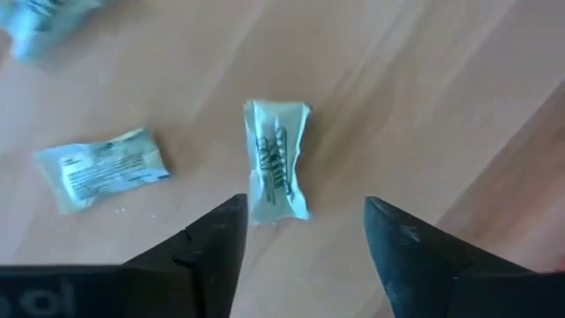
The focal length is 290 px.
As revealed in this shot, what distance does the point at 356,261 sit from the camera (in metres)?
0.157

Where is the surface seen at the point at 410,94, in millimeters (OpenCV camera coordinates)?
(60, -32, 137)

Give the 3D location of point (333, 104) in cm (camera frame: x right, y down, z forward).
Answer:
(2.3, -2.8, 13.8)

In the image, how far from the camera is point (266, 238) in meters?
0.154

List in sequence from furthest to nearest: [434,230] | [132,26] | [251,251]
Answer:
[251,251], [132,26], [434,230]

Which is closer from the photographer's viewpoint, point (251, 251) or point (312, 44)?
point (312, 44)

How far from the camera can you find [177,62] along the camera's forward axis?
0.134 meters

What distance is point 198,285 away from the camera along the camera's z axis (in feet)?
0.200

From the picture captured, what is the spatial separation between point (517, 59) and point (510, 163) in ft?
0.167

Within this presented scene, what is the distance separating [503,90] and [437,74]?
1.33 inches

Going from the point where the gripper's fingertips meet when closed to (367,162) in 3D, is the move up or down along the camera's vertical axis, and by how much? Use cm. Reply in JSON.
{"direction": "up", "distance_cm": 1.9}

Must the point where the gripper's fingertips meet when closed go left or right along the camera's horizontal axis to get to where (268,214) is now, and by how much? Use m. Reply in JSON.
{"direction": "left", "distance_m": 0.018}

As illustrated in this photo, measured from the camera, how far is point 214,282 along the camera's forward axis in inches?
2.76

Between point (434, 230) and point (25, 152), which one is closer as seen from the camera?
point (434, 230)

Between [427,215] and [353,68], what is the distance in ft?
0.282

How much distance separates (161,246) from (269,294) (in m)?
0.112

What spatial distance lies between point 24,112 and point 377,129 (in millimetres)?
174

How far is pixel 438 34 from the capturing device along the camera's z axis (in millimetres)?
131

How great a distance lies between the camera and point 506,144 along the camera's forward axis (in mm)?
142

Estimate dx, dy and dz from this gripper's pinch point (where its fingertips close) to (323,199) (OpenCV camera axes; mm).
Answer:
(10, 0, 40)

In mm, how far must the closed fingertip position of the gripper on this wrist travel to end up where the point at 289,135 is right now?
42

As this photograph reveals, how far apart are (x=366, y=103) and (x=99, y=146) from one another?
0.434 ft

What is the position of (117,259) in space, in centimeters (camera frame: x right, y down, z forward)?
(-9.3, 5.4, 15.7)

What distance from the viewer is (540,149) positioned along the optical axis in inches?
5.62

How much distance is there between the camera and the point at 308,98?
0.138 meters

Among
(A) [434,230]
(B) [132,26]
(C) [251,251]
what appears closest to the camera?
(A) [434,230]

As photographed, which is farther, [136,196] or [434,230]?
[136,196]
